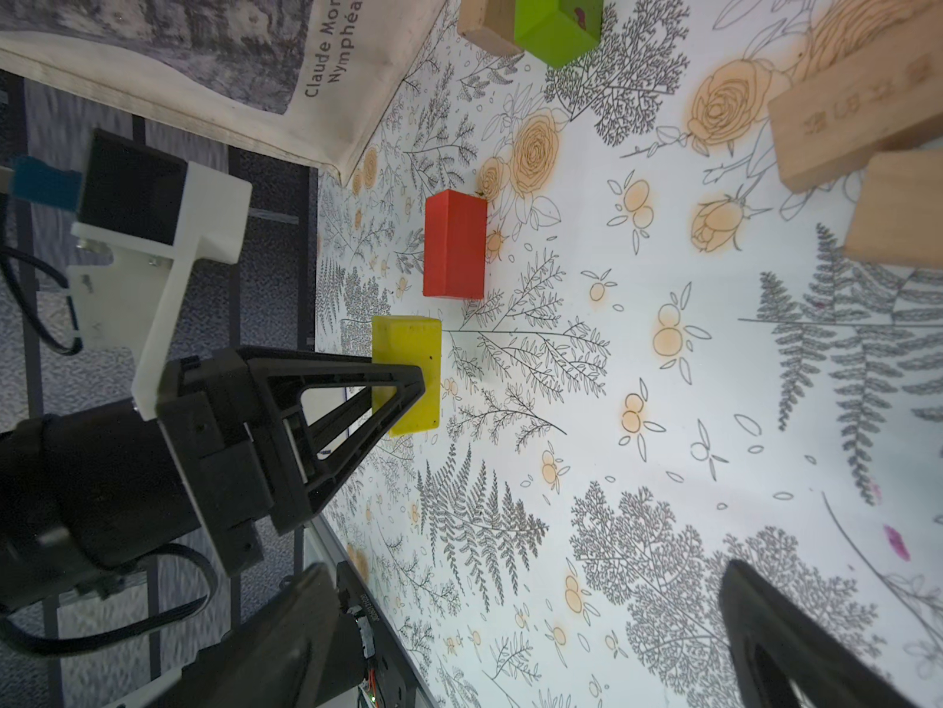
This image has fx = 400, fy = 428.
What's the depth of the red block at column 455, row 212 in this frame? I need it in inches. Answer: 9.5 in.
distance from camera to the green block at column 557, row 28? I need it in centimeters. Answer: Around 18.0 cm.
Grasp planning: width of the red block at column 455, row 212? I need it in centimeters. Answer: Roughly 3.8 cm.
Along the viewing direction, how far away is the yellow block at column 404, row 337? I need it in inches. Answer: About 8.2 in.
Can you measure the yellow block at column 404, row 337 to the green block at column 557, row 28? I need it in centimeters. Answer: Around 15.4 cm, point to point.
